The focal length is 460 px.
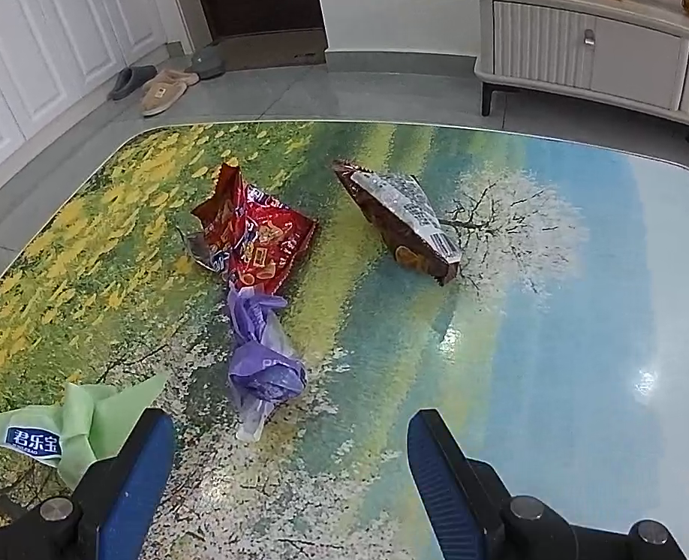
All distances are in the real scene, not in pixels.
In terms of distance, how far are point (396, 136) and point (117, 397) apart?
0.961 ft

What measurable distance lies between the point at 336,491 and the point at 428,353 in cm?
8.2

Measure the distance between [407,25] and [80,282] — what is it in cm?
153.5

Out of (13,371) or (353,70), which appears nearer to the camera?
(13,371)

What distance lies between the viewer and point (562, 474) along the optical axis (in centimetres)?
17.4

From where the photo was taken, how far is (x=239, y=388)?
190 millimetres

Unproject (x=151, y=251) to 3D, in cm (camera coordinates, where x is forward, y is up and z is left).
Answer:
(31.4, 2.1, 13.9)

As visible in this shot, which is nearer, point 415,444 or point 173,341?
point 415,444

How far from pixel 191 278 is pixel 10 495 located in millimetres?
180

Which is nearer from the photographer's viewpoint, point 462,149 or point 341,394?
point 341,394

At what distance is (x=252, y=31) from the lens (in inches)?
90.29

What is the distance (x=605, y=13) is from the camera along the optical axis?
36.64 inches

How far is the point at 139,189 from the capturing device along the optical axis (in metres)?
0.380

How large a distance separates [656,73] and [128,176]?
1.326 m

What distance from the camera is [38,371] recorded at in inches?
9.75

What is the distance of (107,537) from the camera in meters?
0.063

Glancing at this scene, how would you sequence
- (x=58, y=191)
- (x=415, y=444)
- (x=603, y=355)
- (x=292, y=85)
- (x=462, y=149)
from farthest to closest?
(x=292, y=85) → (x=58, y=191) → (x=462, y=149) → (x=603, y=355) → (x=415, y=444)

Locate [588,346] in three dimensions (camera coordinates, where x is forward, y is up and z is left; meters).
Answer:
(0.217, -0.033, -0.129)

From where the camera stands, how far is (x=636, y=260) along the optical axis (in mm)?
251

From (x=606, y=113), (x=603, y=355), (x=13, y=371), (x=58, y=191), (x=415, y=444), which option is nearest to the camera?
(x=415, y=444)

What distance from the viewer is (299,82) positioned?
1.663m

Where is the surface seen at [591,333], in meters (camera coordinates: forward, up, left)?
(0.221, -0.027, -0.133)

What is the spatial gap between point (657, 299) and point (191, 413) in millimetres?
271
